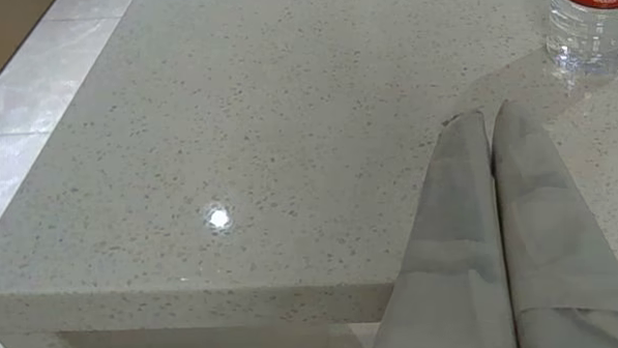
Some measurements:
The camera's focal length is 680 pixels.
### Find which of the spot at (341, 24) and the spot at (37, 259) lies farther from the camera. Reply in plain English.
The spot at (341, 24) sits farther back.

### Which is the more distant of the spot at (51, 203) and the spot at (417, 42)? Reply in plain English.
The more distant is the spot at (417, 42).

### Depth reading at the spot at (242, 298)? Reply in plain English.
Around 38.3 centimetres.

